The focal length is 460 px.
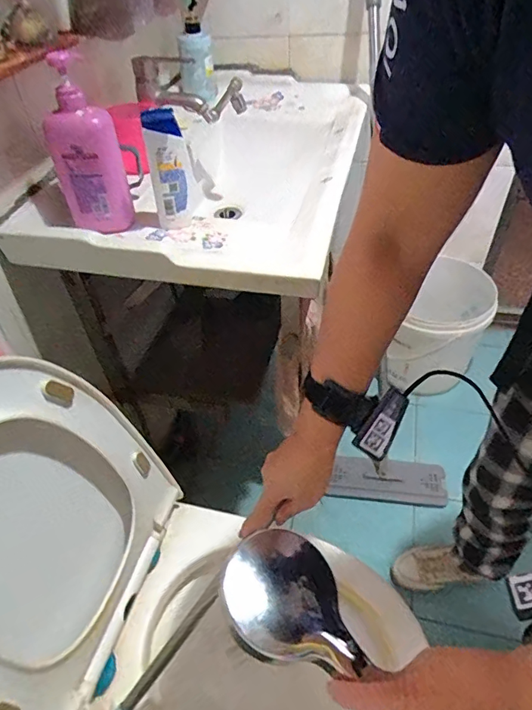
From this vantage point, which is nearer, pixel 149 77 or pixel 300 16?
pixel 149 77

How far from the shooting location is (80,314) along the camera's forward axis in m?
0.883

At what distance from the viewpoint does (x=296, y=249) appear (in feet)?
2.282

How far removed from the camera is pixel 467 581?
0.986 meters

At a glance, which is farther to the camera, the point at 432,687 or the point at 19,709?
the point at 19,709

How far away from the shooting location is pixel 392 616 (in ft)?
2.072

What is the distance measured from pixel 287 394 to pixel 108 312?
402 mm

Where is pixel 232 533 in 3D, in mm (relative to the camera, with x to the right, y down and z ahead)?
(-53, 288, 737)

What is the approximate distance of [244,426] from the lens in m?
1.341

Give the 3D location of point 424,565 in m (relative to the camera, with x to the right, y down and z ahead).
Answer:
(0.351, 0.467, 1.011)

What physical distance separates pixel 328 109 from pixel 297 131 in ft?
0.314

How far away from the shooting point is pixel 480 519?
853mm

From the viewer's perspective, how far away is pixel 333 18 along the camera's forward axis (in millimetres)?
1091

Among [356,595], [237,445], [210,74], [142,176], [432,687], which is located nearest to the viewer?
[432,687]

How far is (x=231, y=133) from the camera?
1.028m

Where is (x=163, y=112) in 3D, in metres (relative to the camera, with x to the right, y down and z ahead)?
(-0.131, -0.310, 0.584)

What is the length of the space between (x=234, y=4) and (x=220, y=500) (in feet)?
3.967

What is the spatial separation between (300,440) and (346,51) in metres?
1.013

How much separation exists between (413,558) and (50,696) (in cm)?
78.8

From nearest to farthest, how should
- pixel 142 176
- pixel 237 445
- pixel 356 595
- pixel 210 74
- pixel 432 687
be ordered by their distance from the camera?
pixel 432 687 → pixel 356 595 → pixel 142 176 → pixel 210 74 → pixel 237 445

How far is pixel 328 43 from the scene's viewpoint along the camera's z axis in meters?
1.088

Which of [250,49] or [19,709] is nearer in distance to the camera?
[19,709]

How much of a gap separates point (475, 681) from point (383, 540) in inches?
33.38
